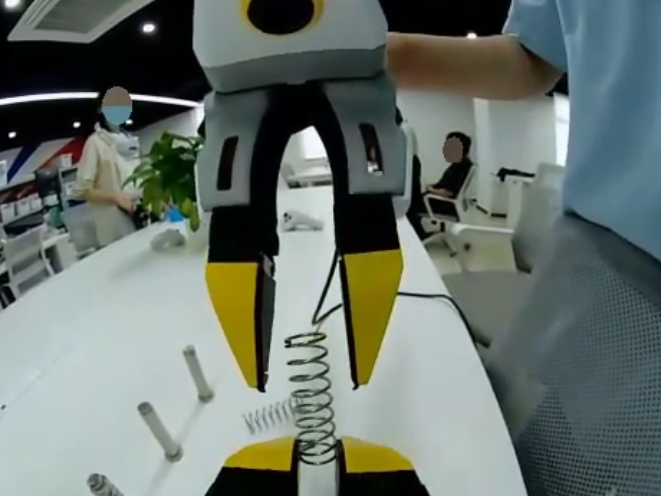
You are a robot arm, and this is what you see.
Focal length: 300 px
Depth of the spot at pixel column 398, row 186 from the viewer? 0.111 meters
For this image, determine the depth of the spot at pixel column 232, row 68. 0.107 meters
how far between the spot at pixel column 101, row 401 and the spot at pixel column 474, row 386 0.386 meters
Checking: how far is the spot at pixel column 415, row 387 from my camera right now? 0.245 meters
Going by depth from the camera, is the spot at pixel column 101, row 401 the nearer one relative to the spot at pixel column 187, row 319? yes
Tell me how far into the scene the spot at pixel column 474, row 386 sits, measured from the camera. 0.236 meters
What's the camera's distance to the spot at pixel column 180, row 490? 0.145 meters
